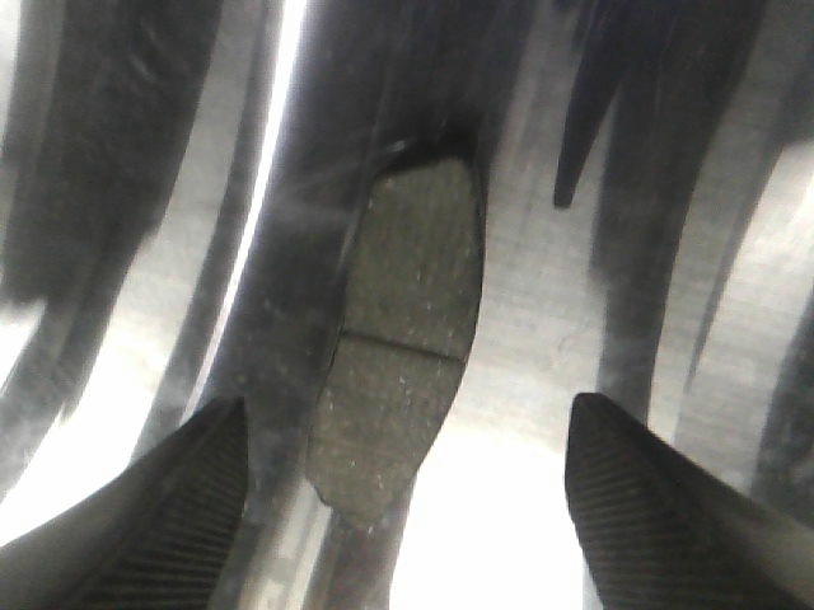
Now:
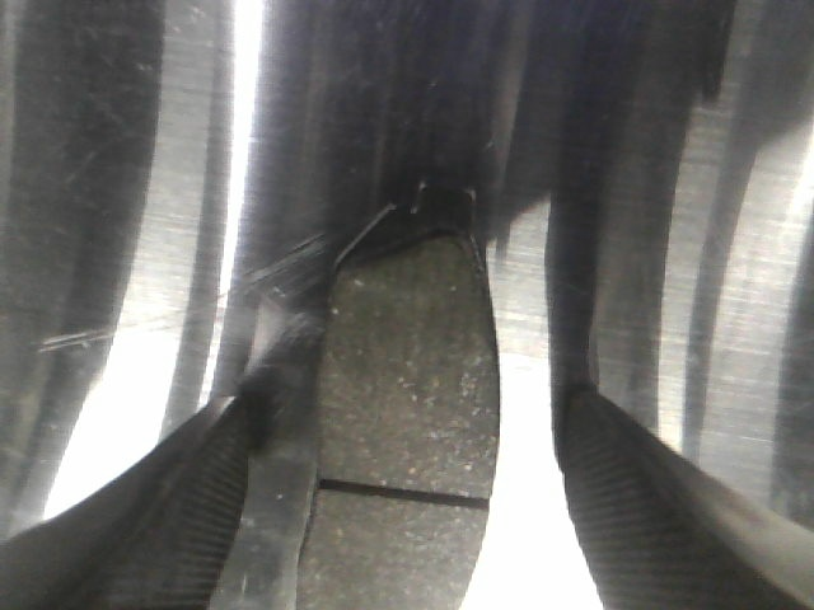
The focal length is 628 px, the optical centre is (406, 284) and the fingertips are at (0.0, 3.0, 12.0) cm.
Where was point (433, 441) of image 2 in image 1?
[427, 310]
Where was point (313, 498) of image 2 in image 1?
[336, 345]
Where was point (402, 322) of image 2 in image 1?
[417, 218]
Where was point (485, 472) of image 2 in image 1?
[462, 338]
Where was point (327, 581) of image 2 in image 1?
[337, 410]
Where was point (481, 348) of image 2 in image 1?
[470, 244]
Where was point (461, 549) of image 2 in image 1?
[438, 396]
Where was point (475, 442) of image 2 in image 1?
[457, 315]
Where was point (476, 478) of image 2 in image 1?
[455, 342]
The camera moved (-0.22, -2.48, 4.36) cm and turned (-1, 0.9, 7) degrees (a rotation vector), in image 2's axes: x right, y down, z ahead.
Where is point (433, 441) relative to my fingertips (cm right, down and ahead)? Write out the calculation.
Match in image 1: (427, 310)
Lens distortion: small
Corrected for the turn = (427, 310) rotated by (1, -0.9, -7) degrees = (419, 297)
Shift in y = 297 - 441 = -144 px
Pixels from centre = 297 - 284 = 13 px
Depth = (focal length × move down - pixels from centre × move ahead) / shift = (628 × (-2.48) - 13 × 4.36) / (-144) = (-1557.44 - 56.68) / (-144) = -1614.12 / (-144) = 11.2 cm
Right of the camera = (x - centre x) × depth / focal length = (433 - 406) × 11.2 / 628 = 0.5 cm
Down from the camera = (y - centre y) × depth / focal length = (441 - 284) × 11.2 / 628 = 2.8 cm
From the fingertips = (right, down, depth) - fingertips = (0.5, 2.8, 11.2) - (0.0, 3.0, 12.0) = (0.5, -0.2, -0.8) cm
If I closed now, would that point be between the fingertips? yes
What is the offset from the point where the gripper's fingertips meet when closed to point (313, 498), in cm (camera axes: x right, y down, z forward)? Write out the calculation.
Match in image 1: (336, 345)
Lens distortion: small
Corrected for the turn = (336, 345) rotated by (1, -0.9, -7) degrees = (333, 343)
Shift in y = 343 - 498 = -155 px
Pixels from centre = 343 - 284 = 59 px
Depth = (focal length × move down - pixels from centre × move ahead) / shift = (628 × (-2.48) - 59 × 4.36) / (-155) = (-1557.44 - 257.24) / (-155) = -1814.68 / (-155) = 11.7 cm
Right of the camera = (x - centre x) × depth / focal length = (313 - 406) × 11.7 / 628 = -1.7 cm
Down from the camera = (y - centre y) × depth / focal length = (498 - 284) × 11.7 / 628 = 4.0 cm
From the fingertips = (right, down, depth) - fingertips = (-1.7, 4.0, 11.7) - (0.0, 3.0, 12.0) = (-1.7, 1.0, -0.3) cm
If I closed now, would that point be between the fingertips? yes
